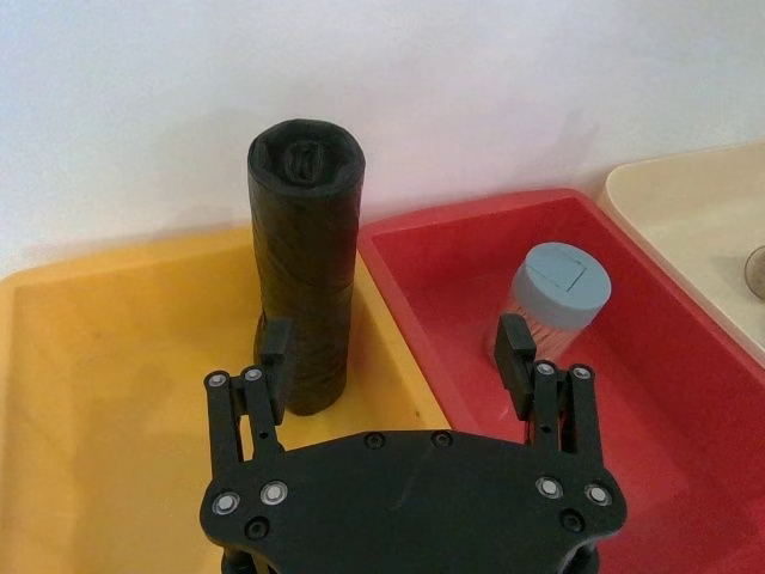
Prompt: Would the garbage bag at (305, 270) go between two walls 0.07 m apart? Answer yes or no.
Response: Yes

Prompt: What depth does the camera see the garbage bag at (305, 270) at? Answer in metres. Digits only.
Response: 0.188

